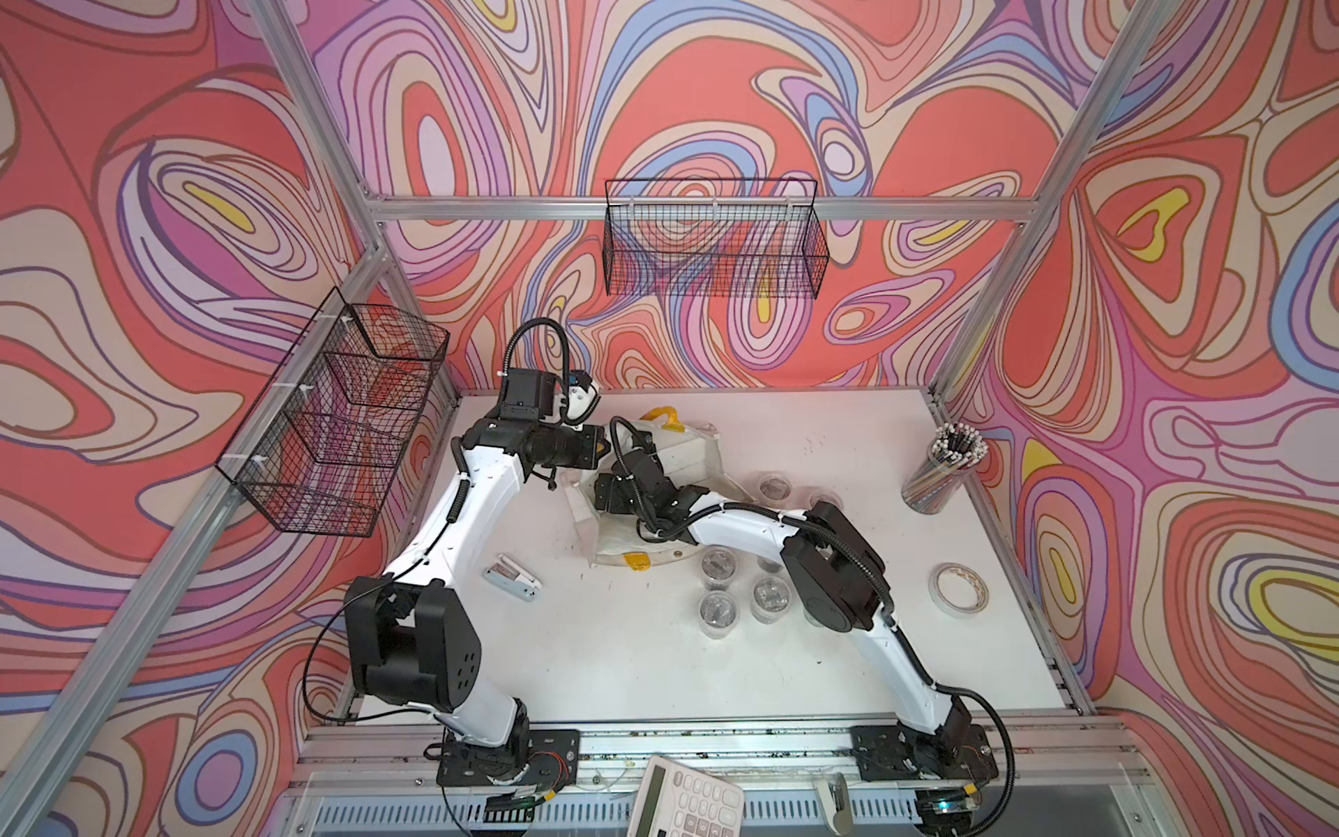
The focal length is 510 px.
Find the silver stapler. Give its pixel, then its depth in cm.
(508, 577), 90.5 cm
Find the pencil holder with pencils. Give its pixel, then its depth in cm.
(955, 446), 92.5 cm
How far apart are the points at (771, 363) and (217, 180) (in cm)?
99.4
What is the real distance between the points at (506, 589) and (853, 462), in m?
0.746
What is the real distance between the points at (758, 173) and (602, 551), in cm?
70.3
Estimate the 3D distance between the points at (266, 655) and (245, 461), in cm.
28.2
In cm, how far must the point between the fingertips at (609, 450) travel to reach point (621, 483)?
9.0
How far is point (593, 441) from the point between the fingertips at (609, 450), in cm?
10.9
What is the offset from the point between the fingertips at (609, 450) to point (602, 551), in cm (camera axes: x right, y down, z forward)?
-1.1, 16.4, -1.2
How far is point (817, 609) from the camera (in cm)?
58.9
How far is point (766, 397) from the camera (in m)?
1.242
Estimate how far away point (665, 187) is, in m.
0.906
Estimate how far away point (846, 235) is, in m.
0.978
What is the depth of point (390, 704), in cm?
46.8
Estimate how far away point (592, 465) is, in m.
0.737
